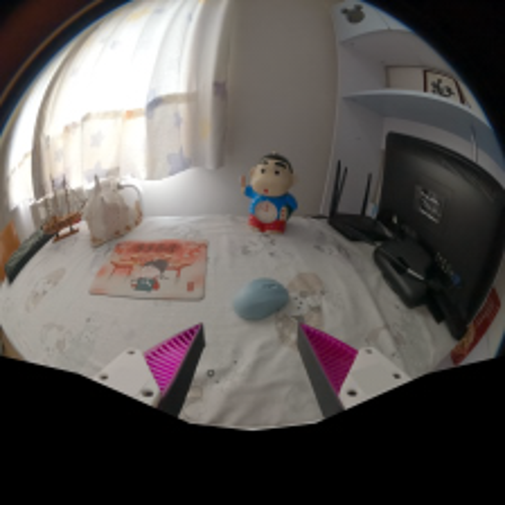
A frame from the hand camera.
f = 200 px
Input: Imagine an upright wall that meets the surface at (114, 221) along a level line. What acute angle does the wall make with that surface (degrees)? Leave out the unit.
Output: 2
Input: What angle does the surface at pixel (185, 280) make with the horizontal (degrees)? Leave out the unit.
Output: 1
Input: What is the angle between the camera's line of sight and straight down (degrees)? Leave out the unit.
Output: 56
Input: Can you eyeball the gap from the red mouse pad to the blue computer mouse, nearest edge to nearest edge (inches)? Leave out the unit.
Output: 2.4
